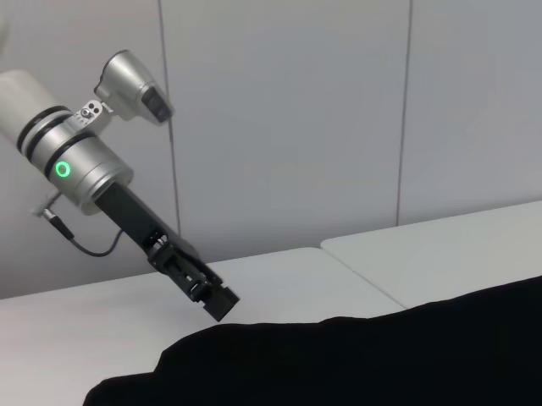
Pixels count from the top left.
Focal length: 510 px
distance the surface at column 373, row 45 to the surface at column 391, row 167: 21.2 centimetres
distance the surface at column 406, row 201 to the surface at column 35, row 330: 63.2 centimetres
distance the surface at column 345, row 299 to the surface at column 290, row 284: 8.0 centimetres
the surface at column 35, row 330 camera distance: 59.5 centimetres
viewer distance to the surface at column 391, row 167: 89.9 centimetres
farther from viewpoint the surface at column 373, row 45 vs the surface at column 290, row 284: the surface at column 373, row 45
